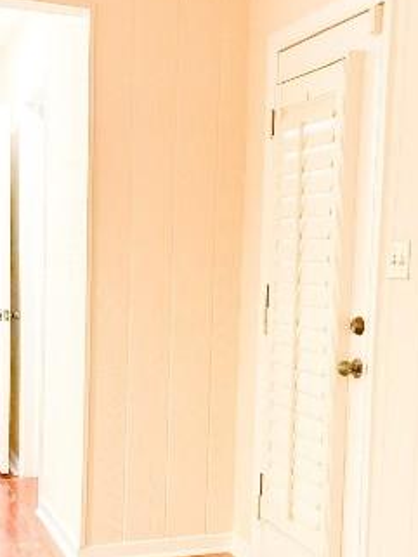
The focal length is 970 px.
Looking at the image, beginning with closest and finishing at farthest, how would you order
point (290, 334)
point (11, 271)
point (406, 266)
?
point (406, 266)
point (290, 334)
point (11, 271)

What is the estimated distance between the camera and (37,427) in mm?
5255

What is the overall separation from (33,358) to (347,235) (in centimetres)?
254

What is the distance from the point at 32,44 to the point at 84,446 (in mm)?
2242

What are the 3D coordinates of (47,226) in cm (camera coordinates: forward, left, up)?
(463, 76, 24)

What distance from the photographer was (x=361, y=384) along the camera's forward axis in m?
3.06

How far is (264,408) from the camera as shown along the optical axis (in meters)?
3.79

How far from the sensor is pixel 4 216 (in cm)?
544

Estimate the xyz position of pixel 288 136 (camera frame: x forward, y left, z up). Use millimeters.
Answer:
(3633, -298, 523)

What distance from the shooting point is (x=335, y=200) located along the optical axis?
10.6ft

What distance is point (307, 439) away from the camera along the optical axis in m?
3.41

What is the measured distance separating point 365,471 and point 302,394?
1.64 ft

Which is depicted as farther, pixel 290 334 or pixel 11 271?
pixel 11 271

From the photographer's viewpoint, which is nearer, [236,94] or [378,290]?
[378,290]

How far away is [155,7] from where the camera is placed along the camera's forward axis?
3.91 metres

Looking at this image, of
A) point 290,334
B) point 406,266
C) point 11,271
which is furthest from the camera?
point 11,271

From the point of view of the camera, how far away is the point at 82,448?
151 inches

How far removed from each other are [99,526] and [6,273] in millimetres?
1987

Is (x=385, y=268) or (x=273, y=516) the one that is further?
(x=273, y=516)

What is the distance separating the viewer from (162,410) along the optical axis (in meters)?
3.96

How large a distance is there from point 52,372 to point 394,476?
6.75 ft

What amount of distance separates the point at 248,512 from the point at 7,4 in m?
2.19

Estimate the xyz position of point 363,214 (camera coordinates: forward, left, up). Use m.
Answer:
(3.08, -0.49, 0.20)
